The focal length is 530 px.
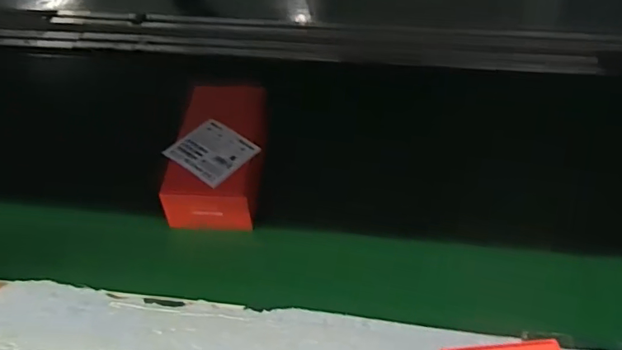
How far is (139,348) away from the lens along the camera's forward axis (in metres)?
0.467

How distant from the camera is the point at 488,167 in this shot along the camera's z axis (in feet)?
2.925

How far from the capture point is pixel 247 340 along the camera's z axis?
46.8 centimetres

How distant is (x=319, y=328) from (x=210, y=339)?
97 mm

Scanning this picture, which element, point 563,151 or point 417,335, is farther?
point 563,151

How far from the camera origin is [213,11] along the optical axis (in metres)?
1.416

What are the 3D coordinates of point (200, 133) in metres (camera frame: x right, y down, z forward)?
(-0.123, -0.047, 0.596)

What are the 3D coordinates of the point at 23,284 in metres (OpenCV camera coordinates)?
(-0.269, 0.102, 0.497)

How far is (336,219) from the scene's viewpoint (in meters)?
0.887

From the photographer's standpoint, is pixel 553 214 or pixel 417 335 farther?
pixel 553 214

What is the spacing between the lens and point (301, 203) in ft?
2.816

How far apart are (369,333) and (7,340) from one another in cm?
32.5

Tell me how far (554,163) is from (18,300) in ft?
2.485

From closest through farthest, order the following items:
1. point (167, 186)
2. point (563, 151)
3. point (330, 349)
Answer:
point (330, 349) < point (167, 186) < point (563, 151)

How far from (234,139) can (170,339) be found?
8.91 inches

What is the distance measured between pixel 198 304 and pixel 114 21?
563 mm

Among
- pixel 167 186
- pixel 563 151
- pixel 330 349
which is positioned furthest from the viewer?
pixel 563 151

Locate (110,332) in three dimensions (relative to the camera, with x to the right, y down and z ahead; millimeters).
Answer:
(-181, 142, 481)

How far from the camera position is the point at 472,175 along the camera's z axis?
90.1cm

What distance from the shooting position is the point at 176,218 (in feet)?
1.791

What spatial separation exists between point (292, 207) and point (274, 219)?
0.038 meters

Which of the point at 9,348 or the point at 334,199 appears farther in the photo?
the point at 334,199

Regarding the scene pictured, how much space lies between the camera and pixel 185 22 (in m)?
0.896
